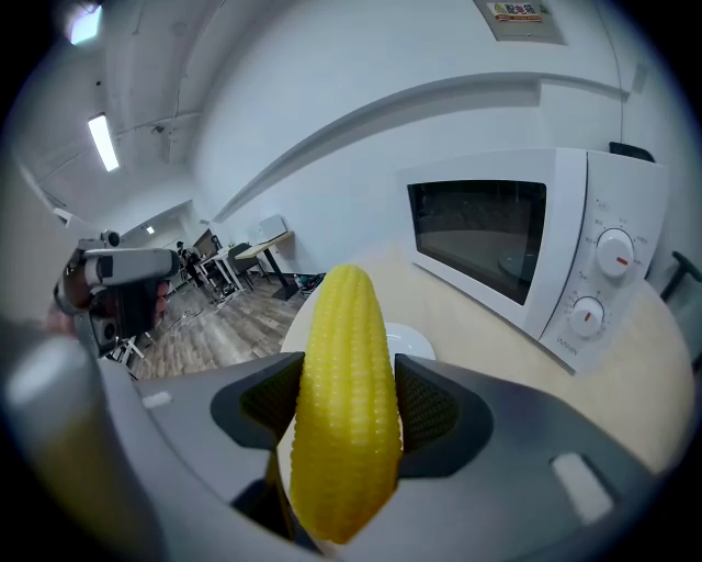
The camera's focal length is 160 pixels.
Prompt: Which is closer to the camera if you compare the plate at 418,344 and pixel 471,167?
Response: pixel 471,167

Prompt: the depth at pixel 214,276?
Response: ~334.9 cm

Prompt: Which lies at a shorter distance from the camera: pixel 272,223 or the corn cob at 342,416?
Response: the corn cob at 342,416

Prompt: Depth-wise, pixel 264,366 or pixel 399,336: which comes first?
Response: pixel 264,366

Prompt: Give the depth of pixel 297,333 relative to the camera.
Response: ~35.5 cm

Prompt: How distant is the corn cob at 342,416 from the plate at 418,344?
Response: ~21.3 cm

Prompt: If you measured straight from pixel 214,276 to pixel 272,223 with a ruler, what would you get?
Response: ~291.8 cm

